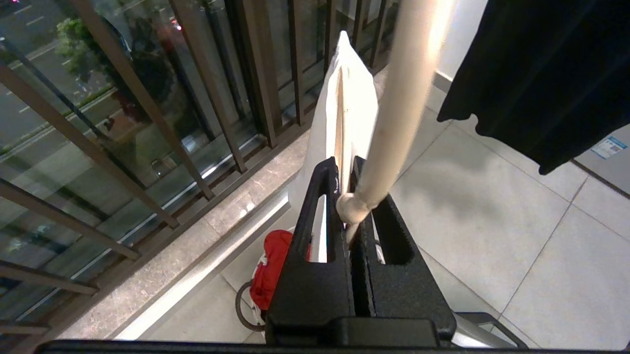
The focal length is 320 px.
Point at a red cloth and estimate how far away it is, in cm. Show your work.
Pixel: (278, 237)
Endpoints: (258, 305), (281, 230)
Size in the image = √((281 − 258)² + (305 − 230)²) = 78 px
Real size ≈ 20.6 cm
Distance from the camera = focal length × real size ÷ size in the image = 320 × 20.6 ÷ 78 = 84.5 cm
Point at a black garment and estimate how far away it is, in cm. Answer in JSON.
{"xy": [541, 81], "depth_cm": 66.5}
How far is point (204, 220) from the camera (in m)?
1.02
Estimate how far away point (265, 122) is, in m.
0.98
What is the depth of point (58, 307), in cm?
85.6
